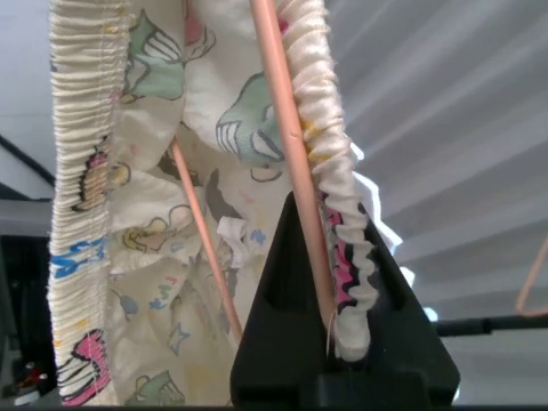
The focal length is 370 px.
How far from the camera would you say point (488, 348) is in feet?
3.773

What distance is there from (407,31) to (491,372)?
1129mm

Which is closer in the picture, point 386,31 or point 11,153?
point 11,153

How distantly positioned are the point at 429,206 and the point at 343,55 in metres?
0.659

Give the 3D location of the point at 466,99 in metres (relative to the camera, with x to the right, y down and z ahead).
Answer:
(0.559, -0.307, 1.056)

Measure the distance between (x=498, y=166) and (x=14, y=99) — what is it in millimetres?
1345

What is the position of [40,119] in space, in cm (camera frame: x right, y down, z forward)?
(-64.3, -23.8, 104.4)

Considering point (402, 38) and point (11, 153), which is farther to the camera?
point (402, 38)

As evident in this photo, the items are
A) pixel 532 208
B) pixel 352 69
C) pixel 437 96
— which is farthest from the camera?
pixel 352 69

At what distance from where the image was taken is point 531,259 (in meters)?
0.991

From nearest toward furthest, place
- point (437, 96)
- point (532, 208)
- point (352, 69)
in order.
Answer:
point (532, 208) → point (437, 96) → point (352, 69)

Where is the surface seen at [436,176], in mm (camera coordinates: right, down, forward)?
(527, -95, 1186)

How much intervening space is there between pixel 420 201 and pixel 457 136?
248 mm

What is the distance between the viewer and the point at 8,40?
3.496 feet

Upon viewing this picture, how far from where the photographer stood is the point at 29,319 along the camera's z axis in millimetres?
726

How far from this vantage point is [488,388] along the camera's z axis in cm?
117.1

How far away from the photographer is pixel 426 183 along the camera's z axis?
1222 mm

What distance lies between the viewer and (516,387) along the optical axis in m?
1.094

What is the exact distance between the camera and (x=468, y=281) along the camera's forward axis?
45.55 inches

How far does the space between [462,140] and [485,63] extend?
8.69 inches

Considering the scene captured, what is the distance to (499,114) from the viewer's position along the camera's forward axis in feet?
3.236

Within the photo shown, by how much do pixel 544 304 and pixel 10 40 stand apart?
164.9cm

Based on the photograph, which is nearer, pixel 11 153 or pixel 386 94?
pixel 11 153
